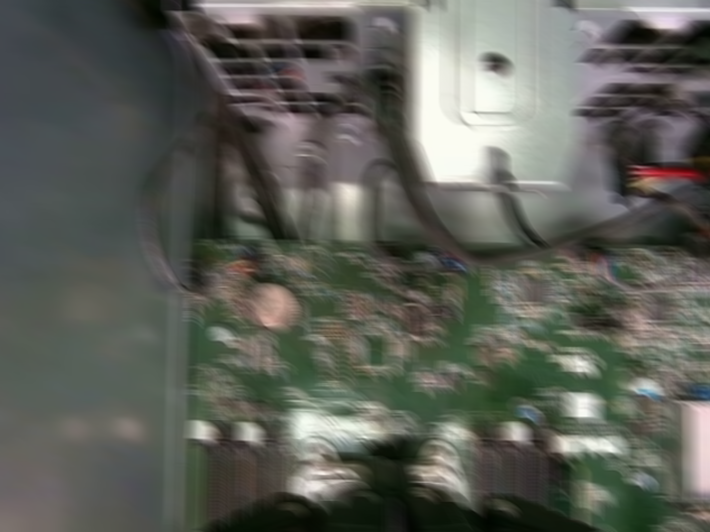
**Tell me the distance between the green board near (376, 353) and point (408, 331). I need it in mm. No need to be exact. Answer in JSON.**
{"answer_mm": 18}

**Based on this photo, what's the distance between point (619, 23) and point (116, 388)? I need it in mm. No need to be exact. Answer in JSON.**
{"answer_mm": 203}

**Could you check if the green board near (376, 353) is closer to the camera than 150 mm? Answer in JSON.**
{"answer": false}

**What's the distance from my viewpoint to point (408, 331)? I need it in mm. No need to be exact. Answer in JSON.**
{"answer_mm": 204}

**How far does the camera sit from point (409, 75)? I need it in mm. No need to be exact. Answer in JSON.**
{"answer_mm": 134}

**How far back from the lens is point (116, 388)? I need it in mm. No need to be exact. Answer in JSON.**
{"answer_mm": 152}

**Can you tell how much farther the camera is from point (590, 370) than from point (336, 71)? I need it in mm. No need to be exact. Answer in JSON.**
{"answer_mm": 31}

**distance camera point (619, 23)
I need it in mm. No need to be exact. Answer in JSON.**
{"answer_mm": 138}

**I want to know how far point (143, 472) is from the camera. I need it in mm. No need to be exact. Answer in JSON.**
{"answer_mm": 171}

